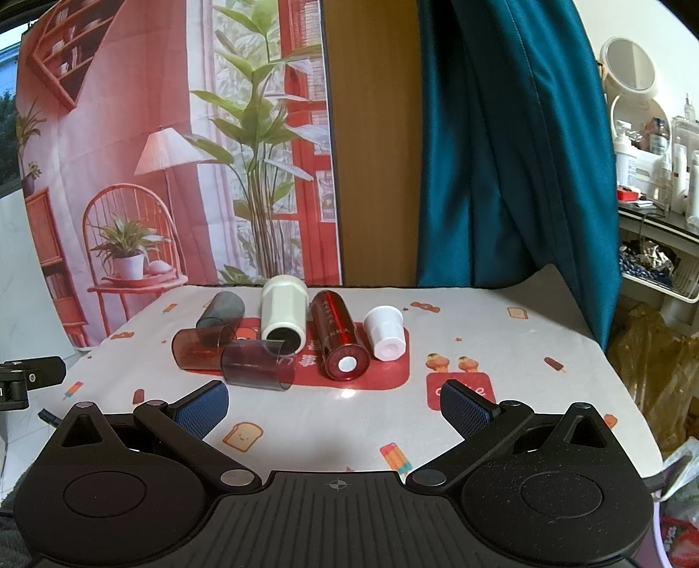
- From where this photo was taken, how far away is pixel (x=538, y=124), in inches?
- 14.2 in
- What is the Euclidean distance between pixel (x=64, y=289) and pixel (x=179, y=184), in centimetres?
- 72.3 cm
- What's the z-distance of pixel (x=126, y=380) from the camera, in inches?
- 18.5 in
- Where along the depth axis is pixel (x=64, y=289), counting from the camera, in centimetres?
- 99.4 cm
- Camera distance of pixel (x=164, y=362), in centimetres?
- 51.5 cm
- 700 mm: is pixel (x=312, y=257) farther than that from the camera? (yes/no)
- yes
